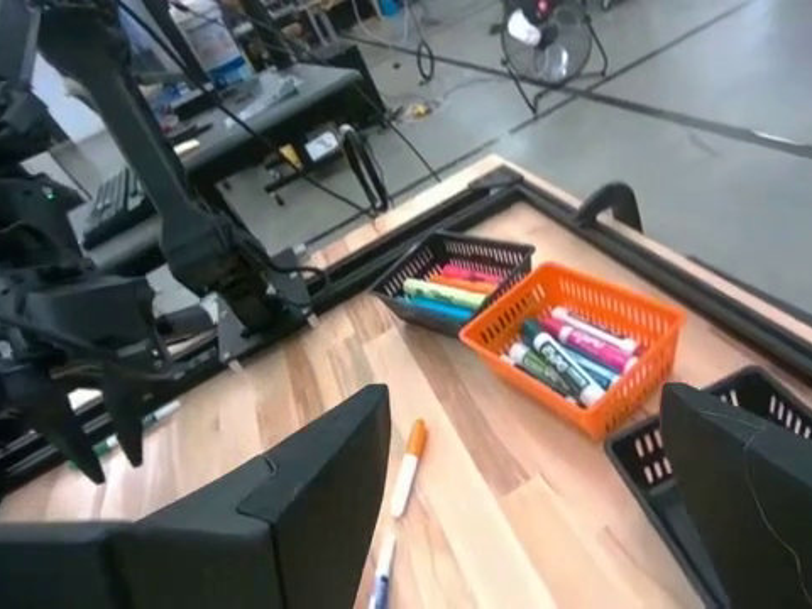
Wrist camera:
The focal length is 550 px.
### To back away from the black basket seen at 750,389, should the gripper move toward the left or right side of the image?
Left.

### Gust hitting the black basket seen at 750,389 on its outward-facing side: would it move right or left in the photo?
Left.

### In the camera's view, which way, right or left, should the orange-capped marker seen at 415,445 be pushed to move it away from the gripper?
Left.

